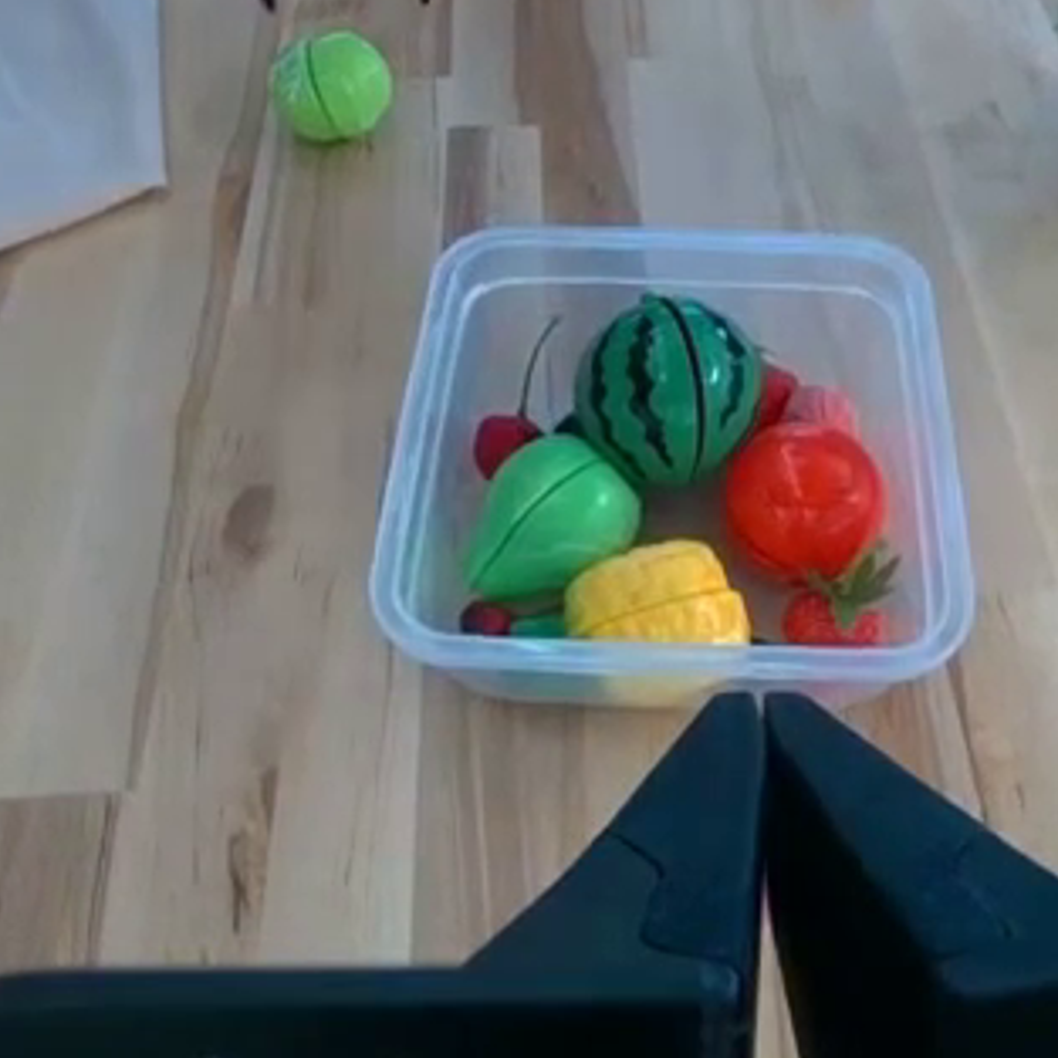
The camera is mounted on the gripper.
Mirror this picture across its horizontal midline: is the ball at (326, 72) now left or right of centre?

left

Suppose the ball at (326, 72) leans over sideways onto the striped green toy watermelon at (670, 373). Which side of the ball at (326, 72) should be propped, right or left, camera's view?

right

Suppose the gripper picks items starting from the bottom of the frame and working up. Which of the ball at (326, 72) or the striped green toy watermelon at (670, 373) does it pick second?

the ball

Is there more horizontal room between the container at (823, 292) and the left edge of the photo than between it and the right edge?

yes

